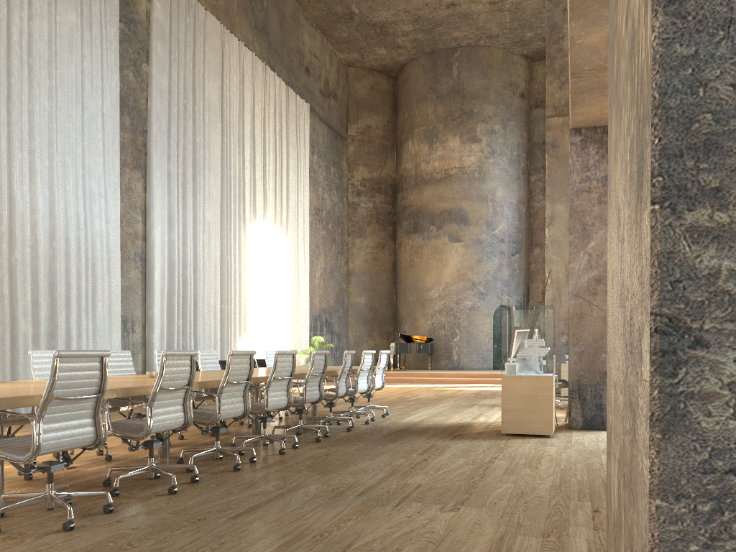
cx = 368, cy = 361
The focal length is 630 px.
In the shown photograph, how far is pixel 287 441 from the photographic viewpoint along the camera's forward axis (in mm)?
7071

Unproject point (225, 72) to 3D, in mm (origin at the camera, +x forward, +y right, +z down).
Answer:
(14877, -3360, -6811)

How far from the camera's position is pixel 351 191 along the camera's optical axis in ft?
77.2

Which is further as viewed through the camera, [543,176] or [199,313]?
[543,176]

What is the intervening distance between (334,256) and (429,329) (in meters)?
4.23

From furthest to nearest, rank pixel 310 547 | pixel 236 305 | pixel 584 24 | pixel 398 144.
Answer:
pixel 398 144 > pixel 236 305 > pixel 584 24 > pixel 310 547

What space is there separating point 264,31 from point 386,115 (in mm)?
7764

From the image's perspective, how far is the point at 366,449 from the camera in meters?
6.50

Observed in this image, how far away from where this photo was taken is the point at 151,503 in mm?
4207

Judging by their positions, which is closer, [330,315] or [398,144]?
[330,315]

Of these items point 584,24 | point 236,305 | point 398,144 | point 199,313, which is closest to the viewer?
point 584,24

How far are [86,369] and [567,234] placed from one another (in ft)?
42.7

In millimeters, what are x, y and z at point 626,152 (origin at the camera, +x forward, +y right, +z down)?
(1164, 476, -386)

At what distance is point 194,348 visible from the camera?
13.8 metres

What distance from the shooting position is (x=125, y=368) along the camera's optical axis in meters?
6.87

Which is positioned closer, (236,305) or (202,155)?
(202,155)

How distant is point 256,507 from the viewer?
4.10 metres

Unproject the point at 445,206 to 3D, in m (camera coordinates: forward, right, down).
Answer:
(22.14, 2.71, -5.42)

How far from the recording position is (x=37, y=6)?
31.9 feet

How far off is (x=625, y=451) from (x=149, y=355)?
40.2 feet

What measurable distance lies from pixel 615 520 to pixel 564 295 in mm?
14079

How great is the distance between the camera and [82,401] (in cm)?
380

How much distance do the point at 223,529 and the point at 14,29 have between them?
9.28 metres
